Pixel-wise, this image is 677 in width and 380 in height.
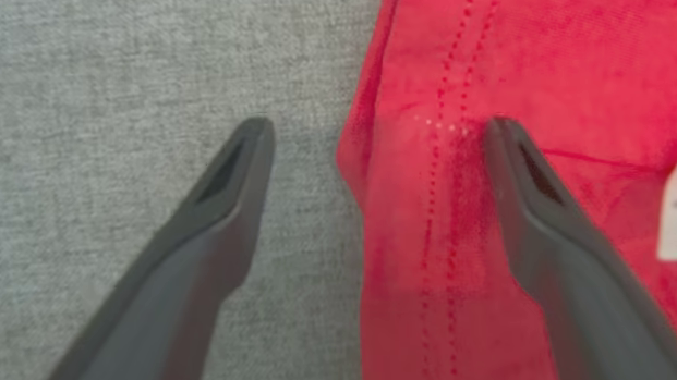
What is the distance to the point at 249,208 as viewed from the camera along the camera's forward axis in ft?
0.289

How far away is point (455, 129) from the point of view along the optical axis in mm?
106

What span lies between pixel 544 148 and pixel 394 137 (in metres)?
0.032

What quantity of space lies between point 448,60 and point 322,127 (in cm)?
3.0

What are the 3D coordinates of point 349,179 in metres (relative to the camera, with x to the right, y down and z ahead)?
(0.002, -0.003, 0.111)

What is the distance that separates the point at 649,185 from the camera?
0.348 feet

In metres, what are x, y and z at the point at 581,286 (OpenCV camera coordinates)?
(0.033, 0.013, 0.072)

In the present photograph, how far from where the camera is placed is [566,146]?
0.355 feet

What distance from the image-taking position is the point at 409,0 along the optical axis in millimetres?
103

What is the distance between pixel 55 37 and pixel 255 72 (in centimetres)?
4.3

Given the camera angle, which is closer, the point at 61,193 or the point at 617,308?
the point at 617,308

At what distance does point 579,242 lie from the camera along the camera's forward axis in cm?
7.6

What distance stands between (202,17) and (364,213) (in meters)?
0.053

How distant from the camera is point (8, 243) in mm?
116

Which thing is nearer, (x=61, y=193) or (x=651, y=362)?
(x=651, y=362)

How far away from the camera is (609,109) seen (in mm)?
106

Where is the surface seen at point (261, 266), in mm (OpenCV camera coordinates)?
(-16, 16, 116)

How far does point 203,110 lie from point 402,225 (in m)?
0.048

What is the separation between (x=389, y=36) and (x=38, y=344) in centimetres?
9.9

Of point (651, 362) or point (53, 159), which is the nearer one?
point (651, 362)

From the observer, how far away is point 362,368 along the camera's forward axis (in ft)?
0.392
